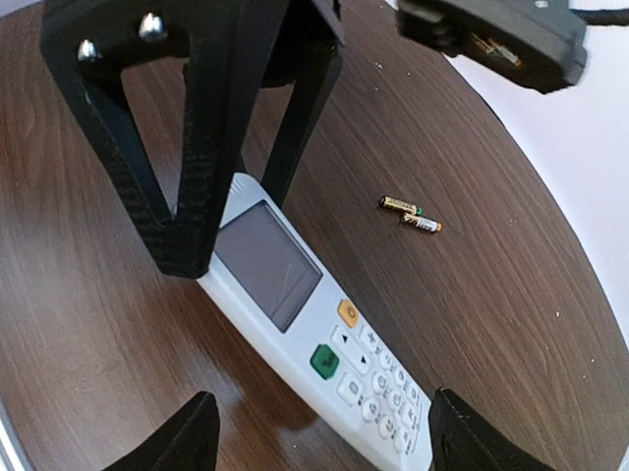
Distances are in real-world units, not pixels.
Length of the straight line joining pixel (200, 14) and pixel (246, 226)? No need to be exact.
=> Pixel (246, 226) lies at a distance from pixel (200, 14) of about 67 mm.
Length of the straight line joining pixel (82, 133) and pixel (473, 135)? No need to be exact.
=> Pixel (473, 135) lies at a distance from pixel (82, 133) of about 480 mm.
Length of the straight line joining pixel (336, 419) and pixel (243, 390)? No need to be exact.
=> Pixel (243, 390) lies at a distance from pixel (336, 419) of about 149 mm.
